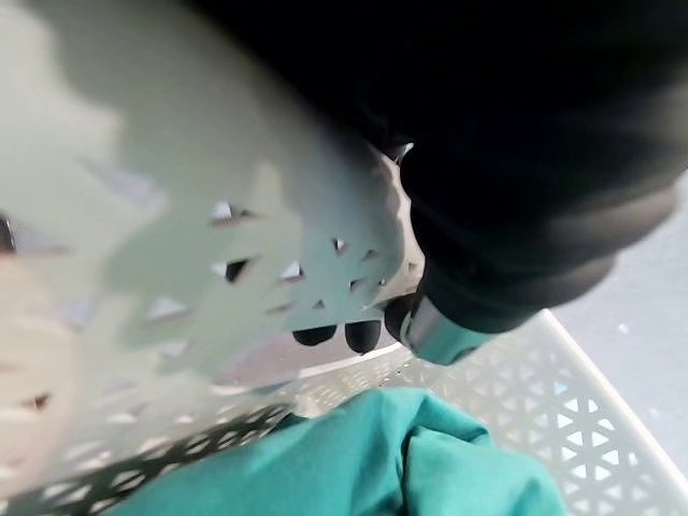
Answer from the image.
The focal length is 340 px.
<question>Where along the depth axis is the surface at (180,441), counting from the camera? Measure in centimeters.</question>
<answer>10 cm</answer>
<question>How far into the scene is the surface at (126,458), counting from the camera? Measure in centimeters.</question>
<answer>9 cm</answer>
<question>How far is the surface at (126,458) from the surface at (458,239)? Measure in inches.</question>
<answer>4 in</answer>
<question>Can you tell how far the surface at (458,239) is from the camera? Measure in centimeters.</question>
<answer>7 cm</answer>
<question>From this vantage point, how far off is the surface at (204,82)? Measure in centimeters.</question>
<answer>5 cm</answer>
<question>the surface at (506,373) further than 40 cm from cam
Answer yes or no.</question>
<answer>No</answer>
